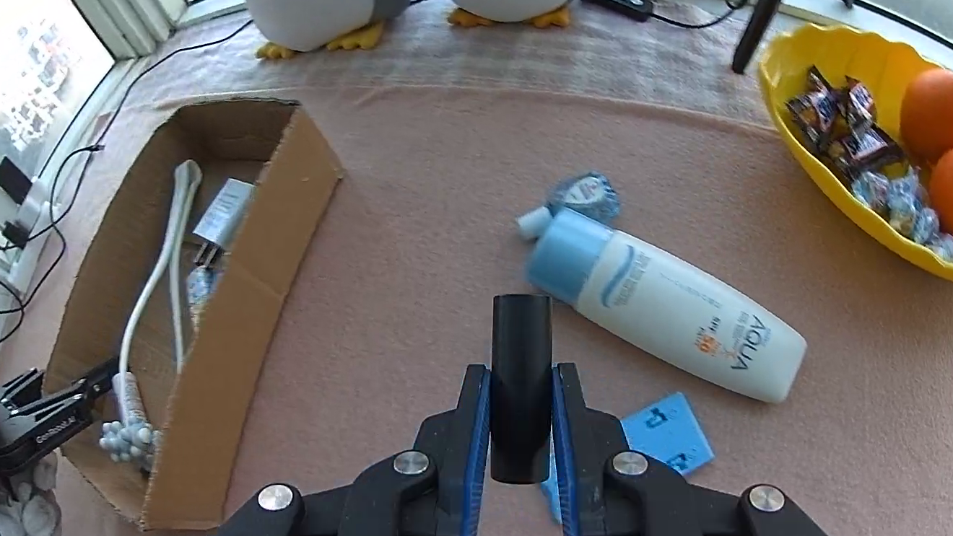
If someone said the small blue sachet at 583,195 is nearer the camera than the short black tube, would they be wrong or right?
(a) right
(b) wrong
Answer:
b
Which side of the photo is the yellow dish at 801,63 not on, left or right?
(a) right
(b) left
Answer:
b
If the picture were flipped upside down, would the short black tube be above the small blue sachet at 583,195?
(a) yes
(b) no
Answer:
a
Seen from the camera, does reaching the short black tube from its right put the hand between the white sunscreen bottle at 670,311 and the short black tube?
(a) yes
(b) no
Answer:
a
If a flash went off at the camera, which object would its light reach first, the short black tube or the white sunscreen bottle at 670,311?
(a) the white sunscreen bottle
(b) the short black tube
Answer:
b
